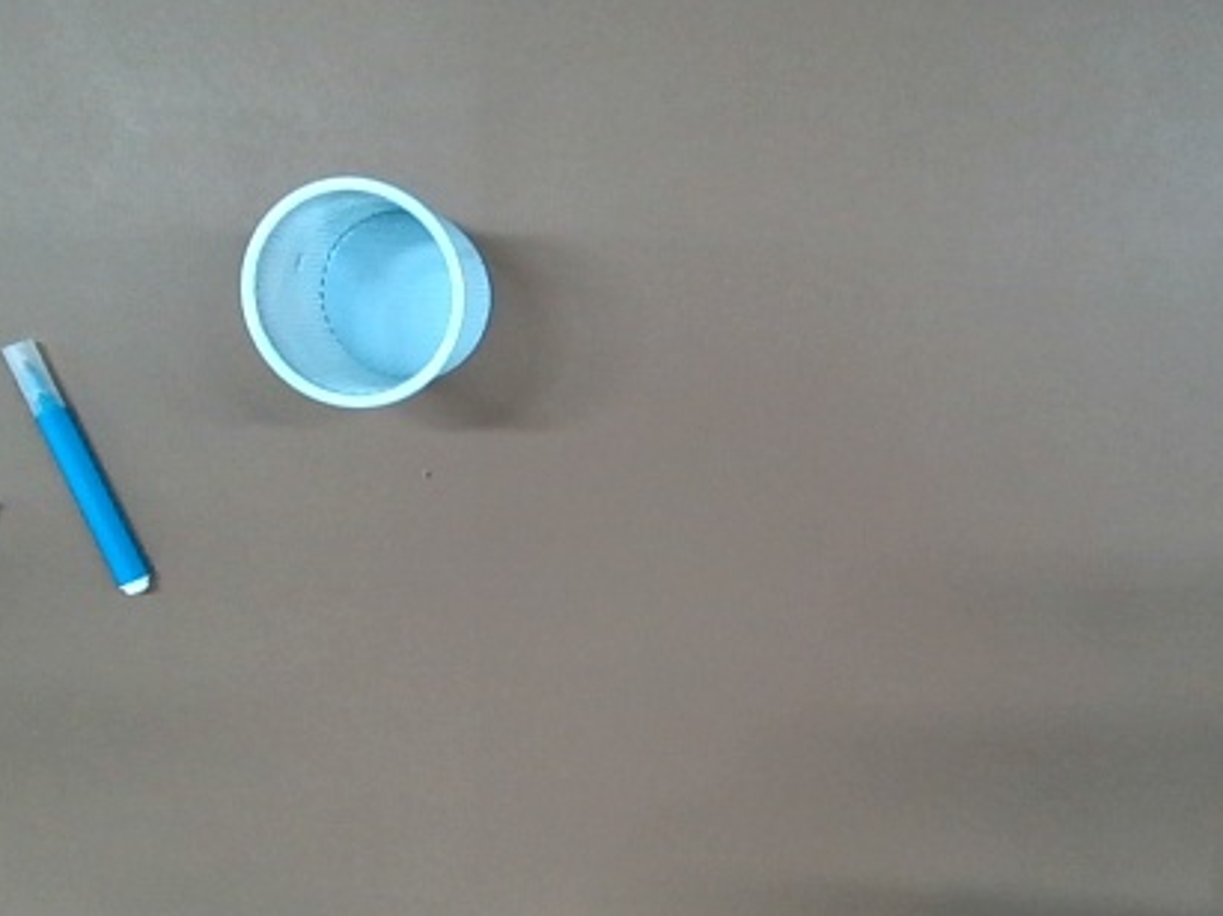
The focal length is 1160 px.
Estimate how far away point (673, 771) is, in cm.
60.7
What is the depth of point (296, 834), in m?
0.620
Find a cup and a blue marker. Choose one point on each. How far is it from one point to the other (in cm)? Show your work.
Cup: at (361, 286), depth: about 55.0 cm
Blue marker: at (52, 411), depth: about 56.2 cm
Gap across the image: about 16.6 cm
Depth gap = 56.2 - 55.0 = 1.2 cm
Straight-line distance = sqrt(gap across the image^2 + depth gap^2) = sqrt(16.6^2 + 1.2^2) = 16.6 cm
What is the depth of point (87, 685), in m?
0.603
